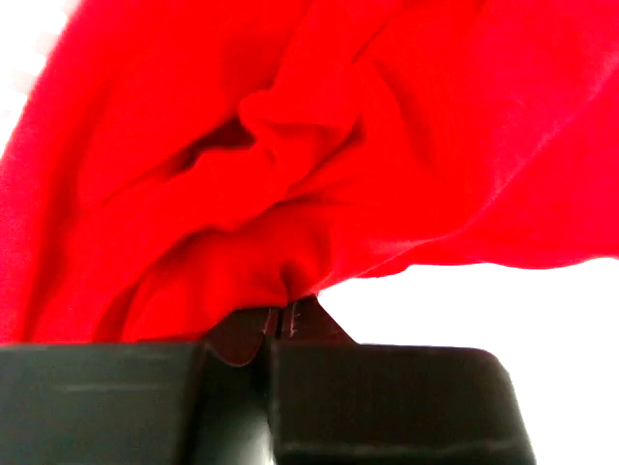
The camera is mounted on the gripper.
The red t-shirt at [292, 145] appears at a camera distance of 12 cm.
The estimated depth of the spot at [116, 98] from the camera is 12 cm.
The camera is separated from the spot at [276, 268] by 12 cm.
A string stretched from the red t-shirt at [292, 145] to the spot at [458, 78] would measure 5 cm.
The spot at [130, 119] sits 12 cm from the camera.
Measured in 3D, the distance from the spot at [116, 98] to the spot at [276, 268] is 7 cm.
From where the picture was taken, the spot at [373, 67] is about 12 cm away.
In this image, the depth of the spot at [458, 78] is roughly 11 cm.
